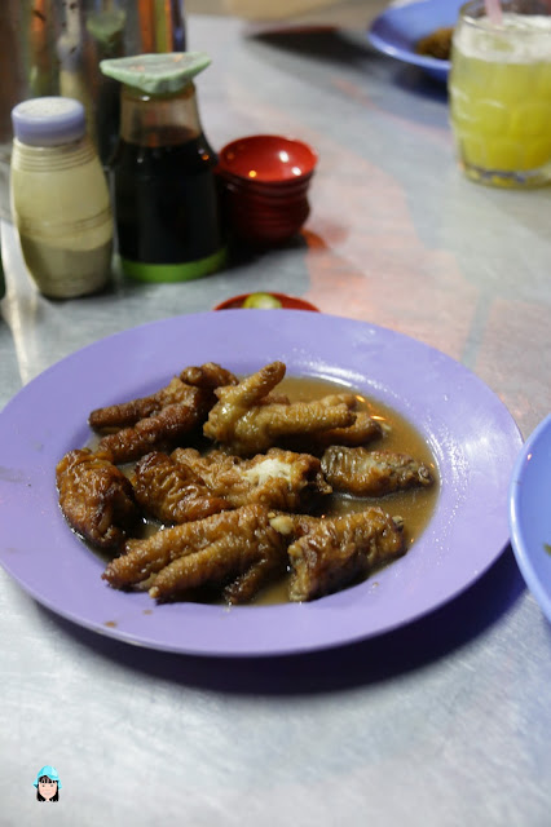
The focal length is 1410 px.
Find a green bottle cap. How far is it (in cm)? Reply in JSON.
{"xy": [157, 70], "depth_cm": 80.0}
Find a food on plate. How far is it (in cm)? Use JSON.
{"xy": [243, 489], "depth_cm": 66.9}
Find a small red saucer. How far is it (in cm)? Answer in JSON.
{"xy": [281, 296], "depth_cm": 82.6}
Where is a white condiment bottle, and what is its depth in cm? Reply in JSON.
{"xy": [60, 198], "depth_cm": 80.6}
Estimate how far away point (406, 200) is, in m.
0.970
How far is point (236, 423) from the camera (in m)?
0.699
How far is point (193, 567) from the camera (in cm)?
62.2
